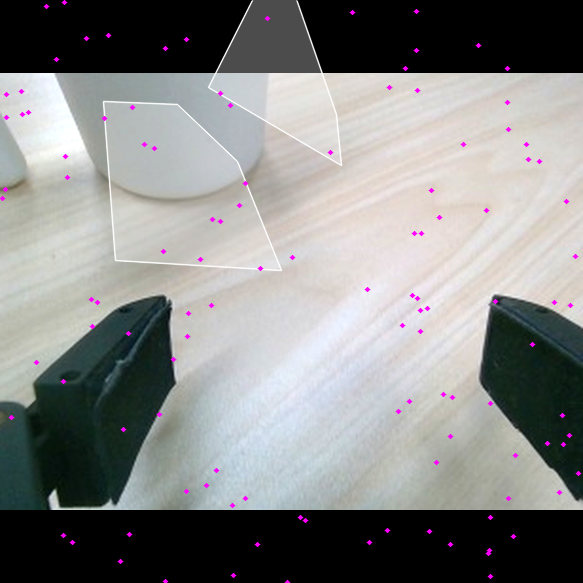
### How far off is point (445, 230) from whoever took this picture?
6.3 inches

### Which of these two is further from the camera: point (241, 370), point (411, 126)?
point (411, 126)

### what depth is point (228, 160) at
5.9 inches

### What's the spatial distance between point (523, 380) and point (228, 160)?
4.6 inches

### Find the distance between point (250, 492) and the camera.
4.1 inches

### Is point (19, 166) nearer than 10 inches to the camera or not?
yes

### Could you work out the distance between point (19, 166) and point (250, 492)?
5.5 inches

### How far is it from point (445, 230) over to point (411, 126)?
2.6 inches

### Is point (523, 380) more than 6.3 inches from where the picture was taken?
no

